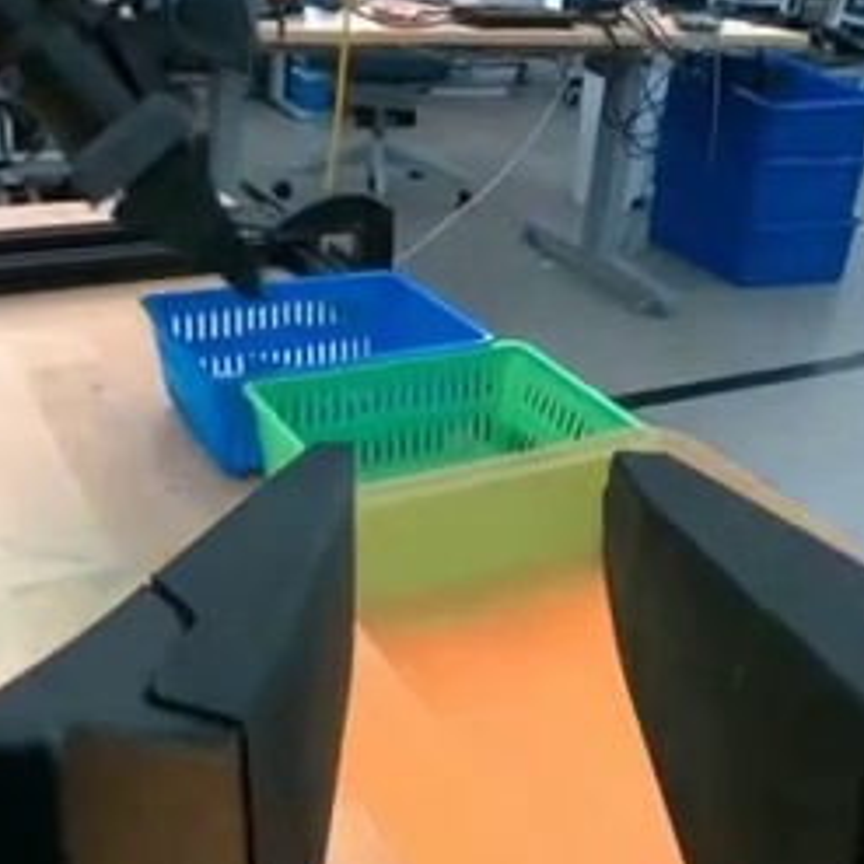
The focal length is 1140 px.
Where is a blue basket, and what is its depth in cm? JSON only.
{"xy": [341, 320], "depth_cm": 64.2}
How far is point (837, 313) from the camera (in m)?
3.153
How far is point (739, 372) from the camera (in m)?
2.751
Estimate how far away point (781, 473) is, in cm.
230.1
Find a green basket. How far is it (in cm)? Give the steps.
Pixel: (435, 411)
Opposite edges: (260, 439), (592, 388)
Apparent span = sqrt((592 - 260)^2 + (439 - 388)^2) = 336 px
Physical span ≈ 15.6 cm
Distance from the camera = focal length * physical span / apparent span = 1140 * 15.6 / 336 = 52.9 cm
